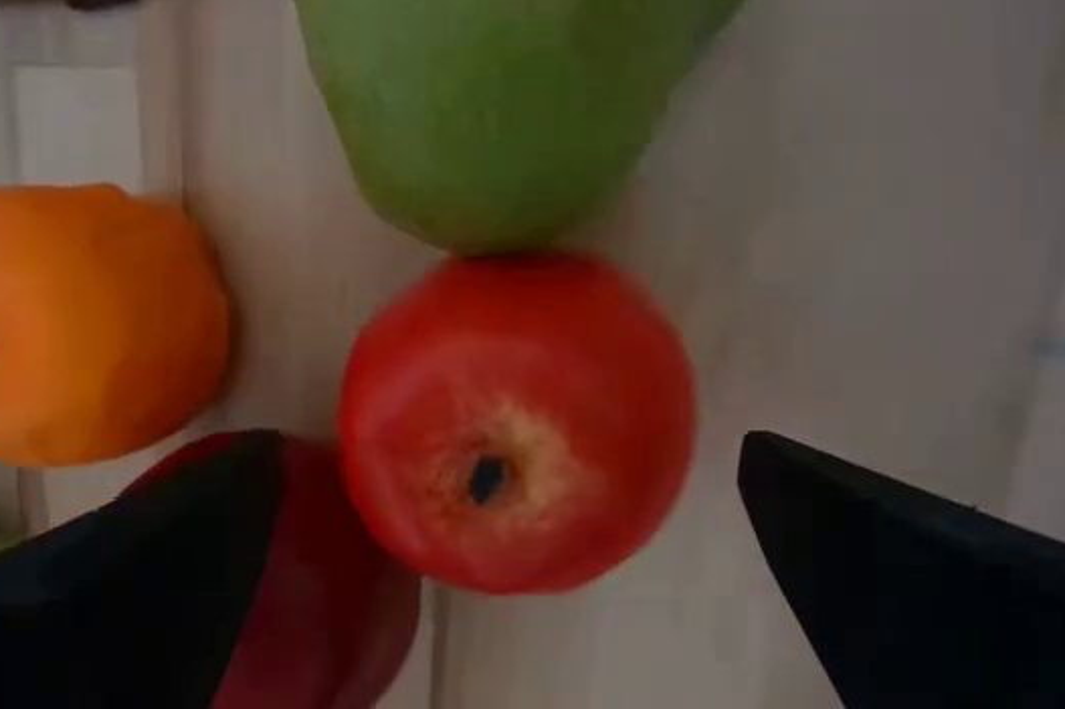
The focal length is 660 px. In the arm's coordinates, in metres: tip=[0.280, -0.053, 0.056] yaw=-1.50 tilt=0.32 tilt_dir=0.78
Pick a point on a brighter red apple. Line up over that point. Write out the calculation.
Brighter red apple: at (518, 415)
Spot straight below the gripper: (522, 464)
Error right in the image ~ -0.001 m
Error up in the image ~ 0.009 m
Image right, in the arm's axes = (cos(yaw), sin(yaw)) = (cos(-1.50), sin(-1.50)) = (0.071, -0.997)
Image up, in the arm's axes = (-sin(yaw), cos(yaw)) = (0.997, 0.071)
Move = error right * image right + error up * image up = -0.001 * (0.071, -0.997) + 0.009 * (0.997, 0.071) = (0.009, 0.002) m
Target = tip + move = (0.280, -0.053) + (0.009, 0.002) = (0.289, -0.051) m
Distance to move = sqrt(0.009**2 + 0.002**2) = 0.009 m
Lined up before the move (within 0.02 m)? 0.009 < 0.02, so yes
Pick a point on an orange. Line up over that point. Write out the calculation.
Orange: at (63, 326)
Spot straight below the gripper: (522, 464)
Error right in the image ~ -0.097 m
Error up in the image ~ 0.023 m
Image right, in the arm's axes = (cos(yaw), sin(yaw)) = (cos(-1.50), sin(-1.50)) = (0.071, -0.997)
Image up, in the arm's axes = (-sin(yaw), cos(yaw)) = (0.997, 0.071)
Move = error right * image right + error up * image up = -0.097 * (0.071, -0.997) + 0.023 * (0.997, 0.071) = (0.016, 0.098) m
Target = tip + move = (0.280, -0.053) + (0.016, 0.098) = (0.296, 0.045) m
Distance to move = sqrt(0.016**2 + 0.098**2) = 0.099 m
Lined up before the move (within 0.02 m)? 0.099 >= 0.02, so no
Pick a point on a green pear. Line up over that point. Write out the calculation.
Green pear: at (498, 104)
Spot straight below the gripper: (522, 464)
Error right in the image ~ -0.002 m
Error up in the image ~ 0.056 m
Image right, in the arm's axes = (cos(yaw), sin(yaw)) = (cos(-1.50), sin(-1.50)) = (0.071, -0.997)
Image up, in the arm's axes = (-sin(yaw), cos(yaw)) = (0.997, 0.071)
Move = error right * image right + error up * image up = -0.002 * (0.071, -0.997) + 0.056 * (0.997, 0.071) = (0.056, 0.006) m
Target = tip + move = (0.280, -0.053) + (0.056, 0.006) = (0.336, -0.047) m
Distance to move = sqrt(0.056**2 + 0.006**2) = 0.056 m
Lined up before the move (within 0.02 m)? 0.056 >= 0.02, so no
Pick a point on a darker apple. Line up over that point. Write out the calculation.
Darker apple: at (326, 590)
Spot straight below the gripper: (522, 464)
Error right in the image ~ -0.042 m
Error up in the image ~ -0.032 m
Image right, in the arm's axes = (cos(yaw), sin(yaw)) = (cos(-1.50), sin(-1.50)) = (0.071, -0.997)
Image up, in the arm's axes = (-sin(yaw), cos(yaw)) = (0.997, 0.071)
Move = error right * image right + error up * image up = -0.042 * (0.071, -0.997) + (-0.032) * (0.997, 0.071) = (-0.035, 0.040) m
Target = tip + move = (0.280, -0.053) + (-0.035, 0.040) = (0.245, -0.013) m
Distance to move = sqrt((-0.035)**2 + 0.040**2) = 0.053 m
Lined up before the move (within 0.02 m)? 0.053 >= 0.02, so no
